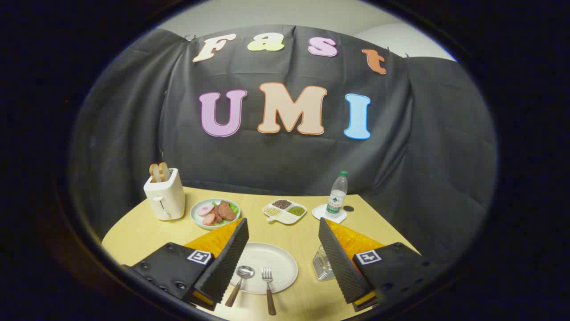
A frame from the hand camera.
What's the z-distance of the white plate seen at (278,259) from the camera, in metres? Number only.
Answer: 0.324
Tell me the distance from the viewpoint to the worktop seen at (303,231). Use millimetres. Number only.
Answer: 482
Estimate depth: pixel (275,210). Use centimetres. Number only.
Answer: 58.4
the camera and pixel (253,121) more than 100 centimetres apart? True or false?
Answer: False.
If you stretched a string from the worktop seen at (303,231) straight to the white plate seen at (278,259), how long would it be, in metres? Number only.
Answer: 0.180
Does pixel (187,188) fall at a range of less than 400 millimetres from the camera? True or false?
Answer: False.
